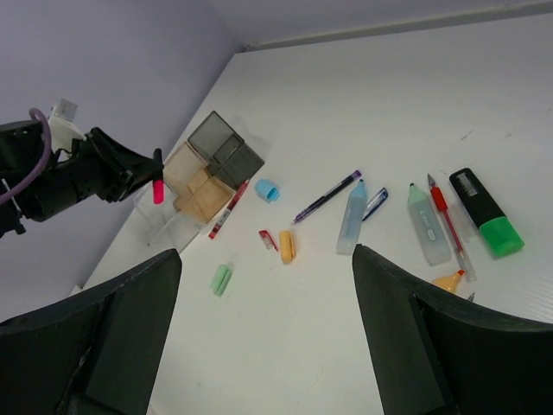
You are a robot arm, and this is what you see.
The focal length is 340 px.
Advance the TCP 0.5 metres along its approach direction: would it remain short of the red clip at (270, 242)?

no

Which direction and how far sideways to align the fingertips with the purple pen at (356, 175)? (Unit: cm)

right: 11.2

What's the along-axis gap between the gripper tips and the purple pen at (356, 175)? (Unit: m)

0.250

